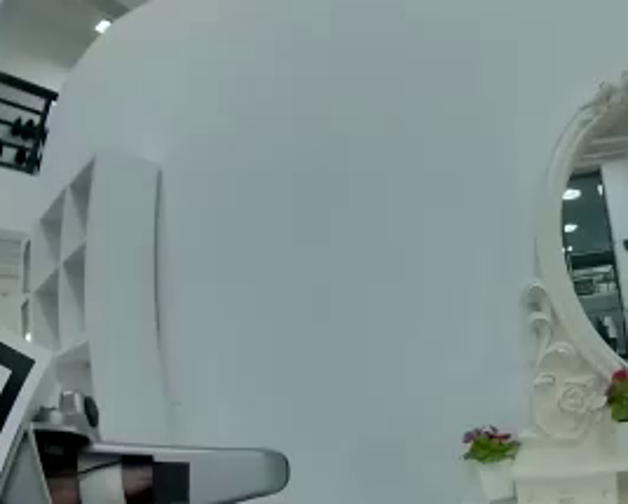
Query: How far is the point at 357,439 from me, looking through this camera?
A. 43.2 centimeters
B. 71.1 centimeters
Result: B.
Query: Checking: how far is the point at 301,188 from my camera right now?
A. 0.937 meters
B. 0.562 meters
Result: A.
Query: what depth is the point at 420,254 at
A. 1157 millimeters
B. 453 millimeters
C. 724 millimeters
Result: C.
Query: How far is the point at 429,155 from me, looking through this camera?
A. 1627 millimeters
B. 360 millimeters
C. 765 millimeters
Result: C.
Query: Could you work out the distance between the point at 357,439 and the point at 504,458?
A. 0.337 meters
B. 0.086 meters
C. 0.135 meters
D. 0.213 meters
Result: A.
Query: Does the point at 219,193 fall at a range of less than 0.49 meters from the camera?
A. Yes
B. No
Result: B.
